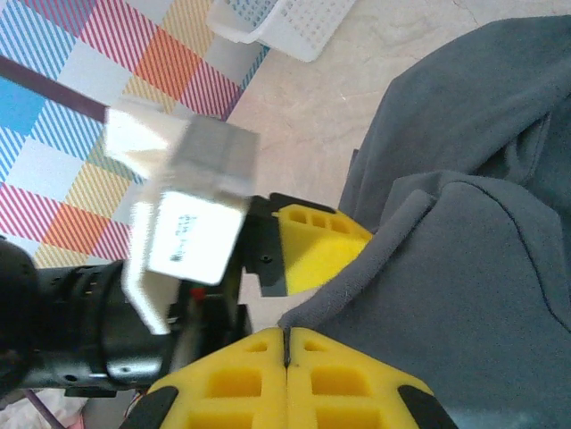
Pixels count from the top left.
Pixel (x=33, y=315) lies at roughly 139mm from the camera.
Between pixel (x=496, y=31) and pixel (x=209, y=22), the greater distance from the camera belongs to pixel (x=209, y=22).
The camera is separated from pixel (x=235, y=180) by 107mm.
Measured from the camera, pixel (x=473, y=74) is 220mm away.
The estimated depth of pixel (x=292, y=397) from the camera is 61mm.
